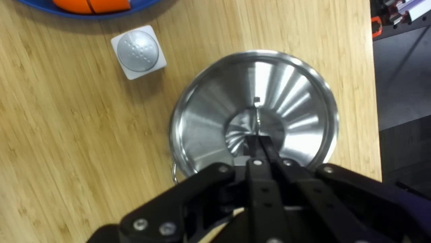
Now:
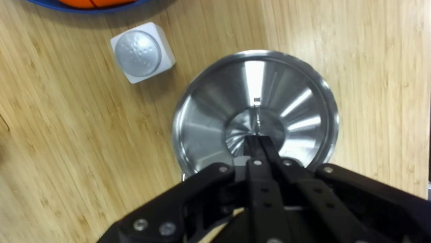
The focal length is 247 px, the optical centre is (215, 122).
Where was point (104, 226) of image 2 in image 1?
[87, 233]
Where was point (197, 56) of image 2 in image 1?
[184, 61]
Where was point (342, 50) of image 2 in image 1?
[305, 58]
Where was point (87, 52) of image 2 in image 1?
[79, 55]
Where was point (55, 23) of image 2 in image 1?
[49, 28]
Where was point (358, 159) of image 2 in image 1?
hidden
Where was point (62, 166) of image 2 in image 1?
[45, 170]
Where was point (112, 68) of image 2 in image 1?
[104, 70]
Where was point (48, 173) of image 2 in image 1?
[29, 179]
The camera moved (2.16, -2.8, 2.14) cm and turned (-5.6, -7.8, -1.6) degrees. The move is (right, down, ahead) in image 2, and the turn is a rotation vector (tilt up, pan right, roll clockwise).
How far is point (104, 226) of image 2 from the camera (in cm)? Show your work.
Match in image 1: (87, 233)
Lens distortion: small
Without the rotation = (87, 233) rotated by (5.6, 7.8, 1.6) degrees = (128, 197)
Disparity in y = 197 - 226 = -29 px
Pixels from centre = 197 - 122 = 75 px
Depth = (focal length * move down - pixels from centre * move ahead) / disparity = (247 * (-2.8) - 75 * 2.14) / (-29) = (-691.6 - 160.5) / (-29) = -852.1 / (-29) = 29.4 cm
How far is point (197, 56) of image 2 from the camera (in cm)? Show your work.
Match in image 1: (184, 61)
Lens distortion: small
Without the rotation = (184, 61) rotated by (5.6, 7.8, 1.6) degrees = (219, 35)
Disparity in x = 219 - 197 = 22 px
Pixels from centre = 219 - 215 = 4 px
Depth = (focal length * move right - pixels from centre * move ahead) / disparity = (247 * 2.16 - 4 * 2.14) / 22 = (533.52 - 8.56) / 22 = 524.96 / 22 = 23.9 cm
